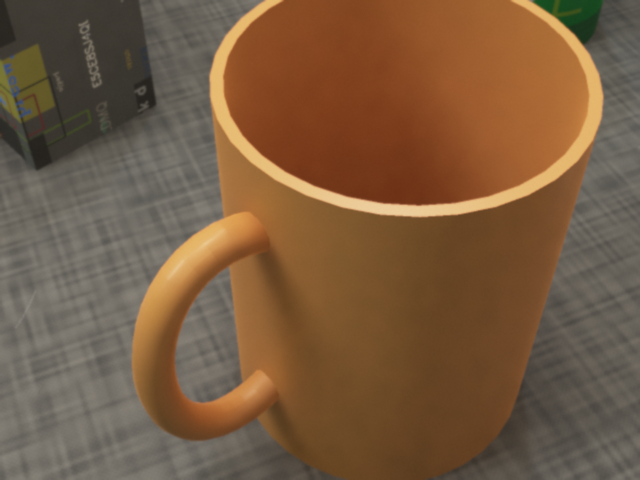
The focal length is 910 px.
Query: Does the spot at pixel (561, 3) or the mug at (368, 284) sit farther from the camera?
Result: spot at pixel (561, 3)
Query: For this image, determine the depth of the spot at pixel (330, 270). (Unit: millimetres) No need to be exact. Digits only.
Result: 200
Query: Less than 220 millimeters from the camera: is that where the spot at pixel (226, 304) is?
Result: no
Query: the depth at the spot at pixel (326, 78), in millimetres? No need to be exact. Digits only.
Result: 260
Query: how far away is the spot at pixel (353, 107) from the camera in this shot
(Unit: millimetres) No need to be exact. Digits only.
Result: 272
Query: If I'm looking through this camera, how far away is the spot at pixel (262, 309), in millimetres? No need to be exact. Digits only.
Result: 230
Query: What distance is the spot at pixel (300, 41) from the camera at, in millimetres? No need to be exact. Digits only.
Result: 246
